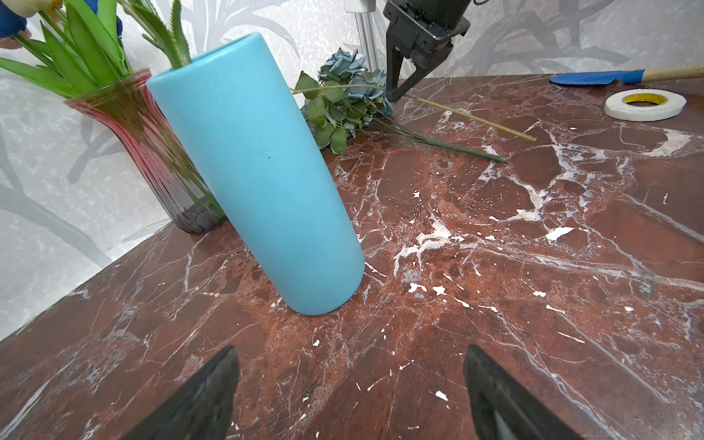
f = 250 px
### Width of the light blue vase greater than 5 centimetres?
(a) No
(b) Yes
b

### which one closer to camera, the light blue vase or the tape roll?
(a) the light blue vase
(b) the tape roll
a

